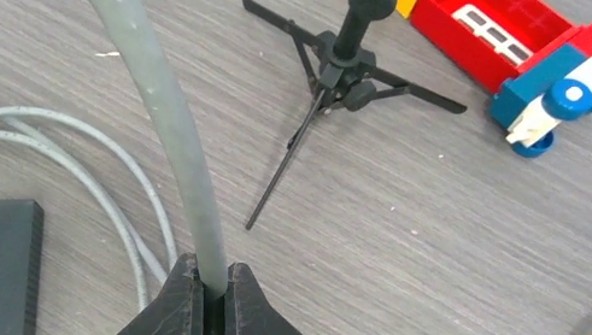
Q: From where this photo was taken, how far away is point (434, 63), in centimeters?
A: 43.1 centimeters
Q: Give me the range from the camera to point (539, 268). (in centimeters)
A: 37.6 centimeters
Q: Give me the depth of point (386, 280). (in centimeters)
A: 35.3 centimeters
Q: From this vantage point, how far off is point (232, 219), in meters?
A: 0.351 meters
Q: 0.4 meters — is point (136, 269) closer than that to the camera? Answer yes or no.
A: yes
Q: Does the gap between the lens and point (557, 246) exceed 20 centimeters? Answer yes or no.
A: yes
